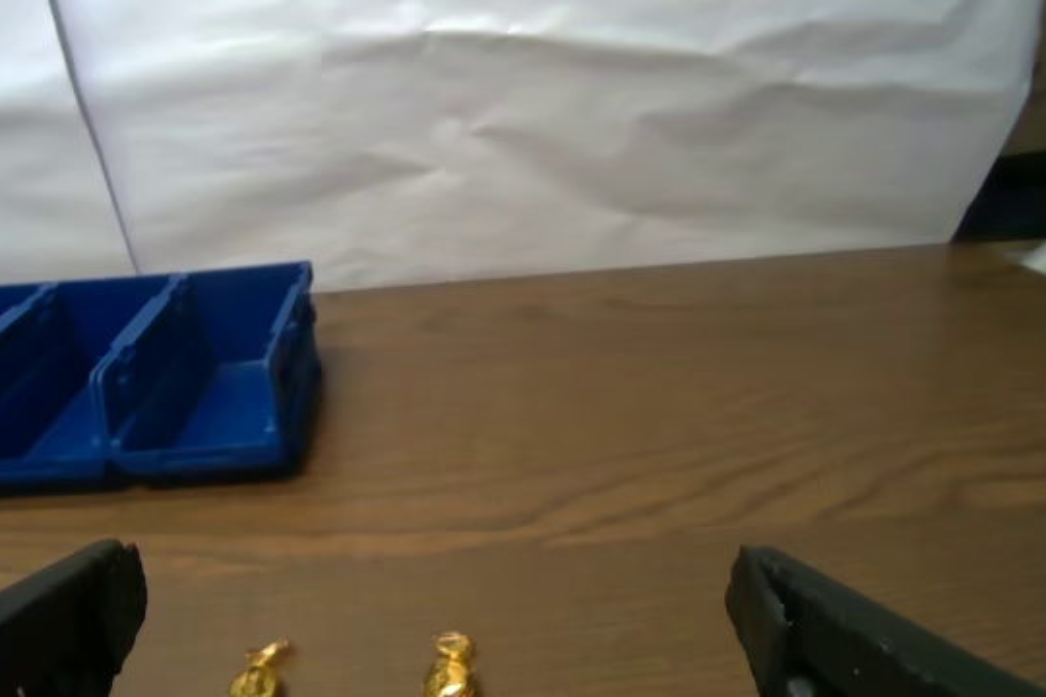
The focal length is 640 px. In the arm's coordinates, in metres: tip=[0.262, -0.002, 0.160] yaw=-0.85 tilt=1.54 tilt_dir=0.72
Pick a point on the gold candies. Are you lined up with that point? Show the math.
Gold candies: at (446, 666)
Where the gripper would land, going straight down: below the image
Gap right in the image: about -0.014 m
Gap up in the image: about 0.093 m
Image right, in the arm's axes = (cos(yaw), sin(yaw)) = (cos(-0.85), sin(-0.85)) = (0.660, -0.751)
Image up, in the arm's axes = (-sin(yaw), cos(yaw)) = (0.751, 0.660)
Move = gap right * image right + gap up * image up = -0.014 * (0.660, -0.751) + 0.093 * (0.751, 0.660) = (0.061, 0.072) m
New position = tip + move = (0.262, -0.002) + (0.061, 0.072) = (0.323, 0.070) m
Length of the move = sqrt(0.061^2 + 0.072^2) = 0.094 m
Lined up (within 0.02 m)? 0.094 >= 0.02, so no
